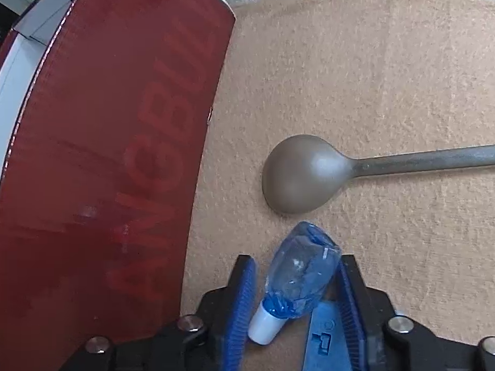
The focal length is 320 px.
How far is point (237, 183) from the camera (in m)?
0.160
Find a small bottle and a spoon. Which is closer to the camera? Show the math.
Small bottle: pixel (306, 260), depth ≈ 11.6 cm
Spoon: pixel (303, 172), depth ≈ 14.0 cm
Compare the depths: 11.6 < 14.0
Answer: small bottle
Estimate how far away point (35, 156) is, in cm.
8.1
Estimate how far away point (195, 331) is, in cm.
7.5
